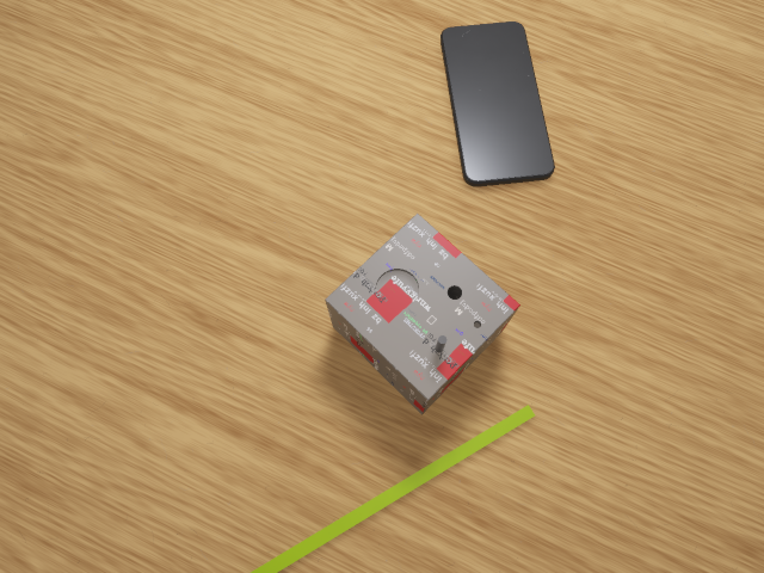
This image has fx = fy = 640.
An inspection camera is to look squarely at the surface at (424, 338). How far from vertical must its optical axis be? 0°.
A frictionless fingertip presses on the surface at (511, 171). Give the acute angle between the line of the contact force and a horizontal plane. 89°.
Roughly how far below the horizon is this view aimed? 72°.
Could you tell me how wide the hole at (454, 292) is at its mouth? 1 cm.
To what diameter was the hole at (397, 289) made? 3 cm.
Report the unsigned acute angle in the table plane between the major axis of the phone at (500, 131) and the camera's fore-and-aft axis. 6°.
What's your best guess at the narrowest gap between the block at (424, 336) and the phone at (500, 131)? 7 cm.
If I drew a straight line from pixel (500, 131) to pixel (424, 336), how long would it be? 20 cm.
